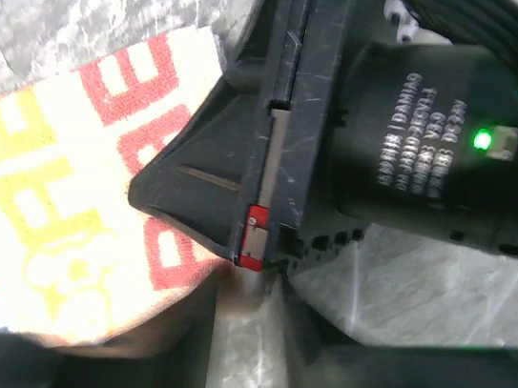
- Left/right offset of the cream towel @ x=47, y=190 with respect to the end effector?
- 10.0 centimetres to the left.
- Would moving the gripper 8 centimetres in its pointing direction leave it still before the cream towel @ x=47, y=190?
- No.
